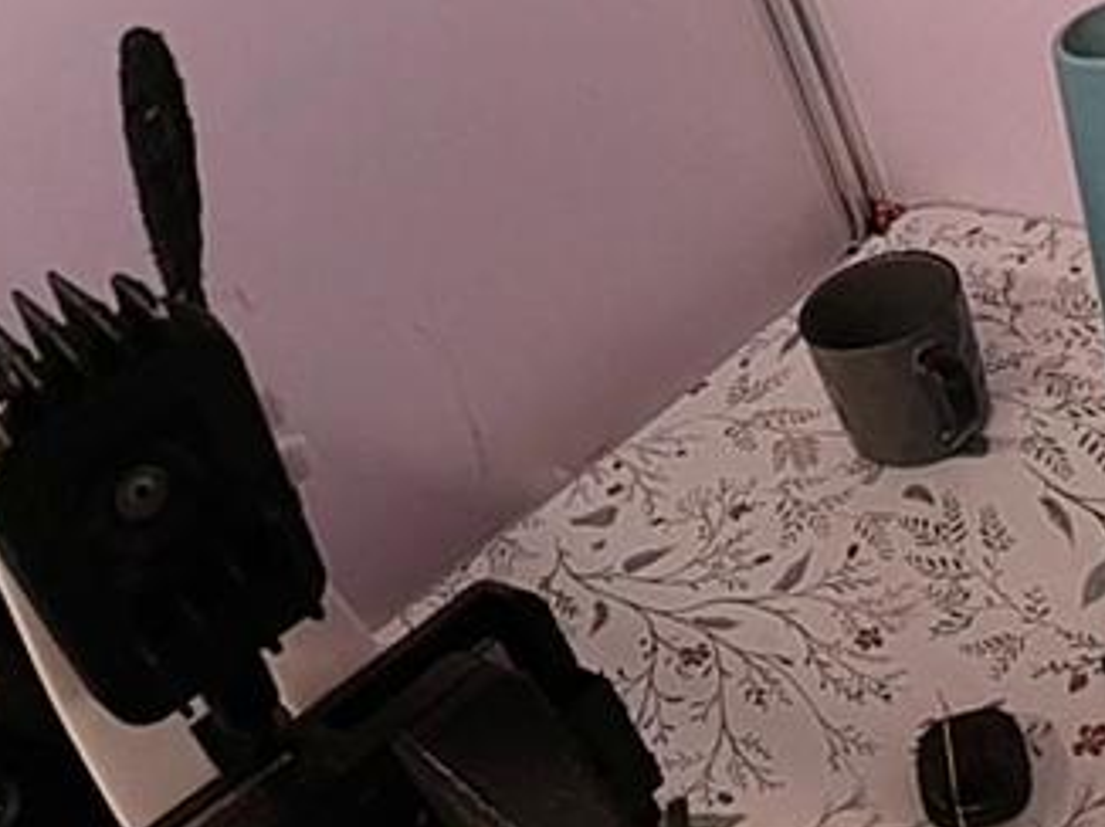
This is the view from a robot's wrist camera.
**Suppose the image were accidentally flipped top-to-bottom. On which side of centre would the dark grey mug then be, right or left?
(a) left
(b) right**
b

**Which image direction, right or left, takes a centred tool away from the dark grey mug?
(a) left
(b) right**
a

